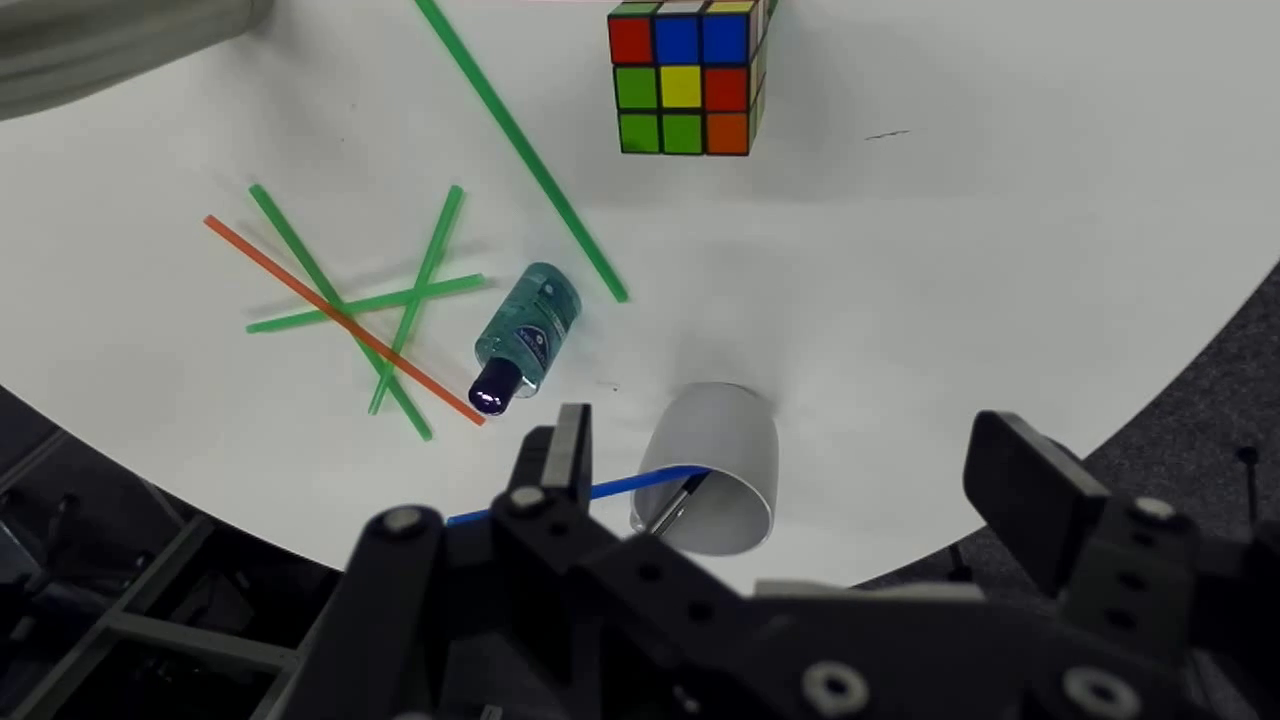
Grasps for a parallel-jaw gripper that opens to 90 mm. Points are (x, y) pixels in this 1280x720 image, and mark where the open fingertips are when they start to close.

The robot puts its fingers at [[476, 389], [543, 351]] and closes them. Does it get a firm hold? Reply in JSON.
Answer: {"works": true}

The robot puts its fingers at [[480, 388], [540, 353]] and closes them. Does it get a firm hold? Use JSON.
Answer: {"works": true}

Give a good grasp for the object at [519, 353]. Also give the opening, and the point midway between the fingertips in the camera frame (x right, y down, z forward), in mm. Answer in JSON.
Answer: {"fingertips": [[468, 343], [537, 403]], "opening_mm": 57, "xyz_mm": [-78, 10, 427]}

